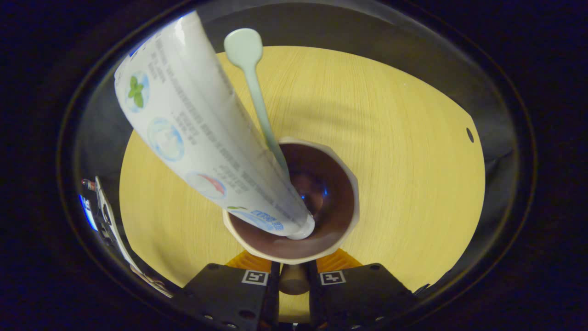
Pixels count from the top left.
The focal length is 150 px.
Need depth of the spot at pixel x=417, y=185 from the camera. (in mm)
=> 191
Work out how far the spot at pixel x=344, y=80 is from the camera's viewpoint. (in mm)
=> 209
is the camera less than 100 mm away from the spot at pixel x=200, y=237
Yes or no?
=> no
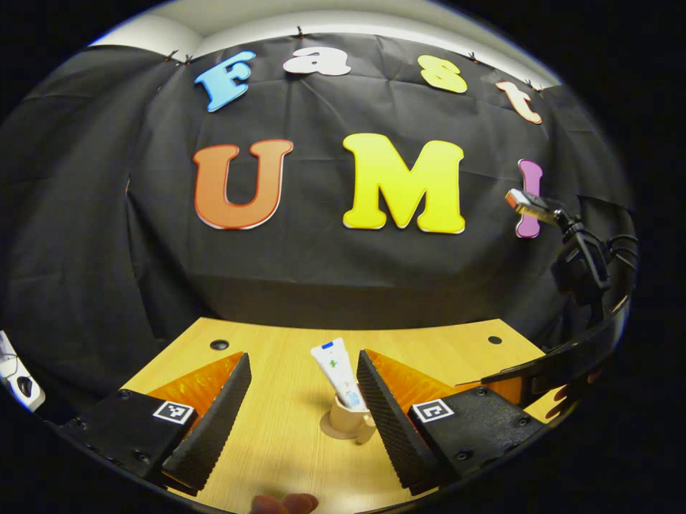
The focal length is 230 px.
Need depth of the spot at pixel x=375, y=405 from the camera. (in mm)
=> 97
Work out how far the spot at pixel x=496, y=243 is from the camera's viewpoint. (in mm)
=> 586
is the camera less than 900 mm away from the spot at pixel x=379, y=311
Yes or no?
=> yes
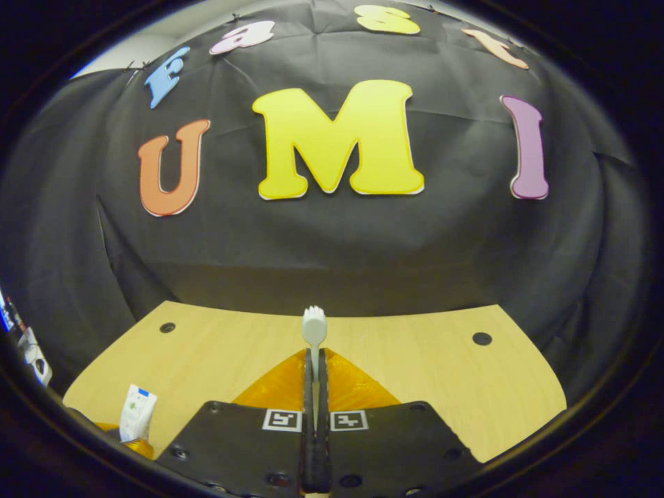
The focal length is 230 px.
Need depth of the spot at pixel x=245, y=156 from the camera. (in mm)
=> 437
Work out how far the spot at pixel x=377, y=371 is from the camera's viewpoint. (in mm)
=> 346
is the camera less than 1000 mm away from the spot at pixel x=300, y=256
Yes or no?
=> yes
